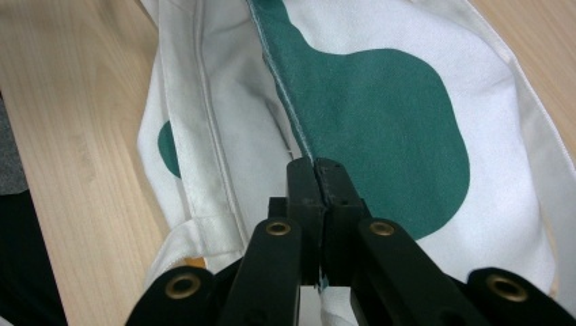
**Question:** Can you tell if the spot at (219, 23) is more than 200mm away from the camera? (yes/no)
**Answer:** yes

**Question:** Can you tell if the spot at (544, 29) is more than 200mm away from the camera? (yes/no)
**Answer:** yes

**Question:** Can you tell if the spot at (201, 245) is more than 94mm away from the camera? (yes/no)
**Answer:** yes

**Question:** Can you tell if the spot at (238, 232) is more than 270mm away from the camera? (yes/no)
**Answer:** no

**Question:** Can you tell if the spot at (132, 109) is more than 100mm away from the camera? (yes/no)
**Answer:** yes

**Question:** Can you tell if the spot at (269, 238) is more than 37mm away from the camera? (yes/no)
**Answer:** yes

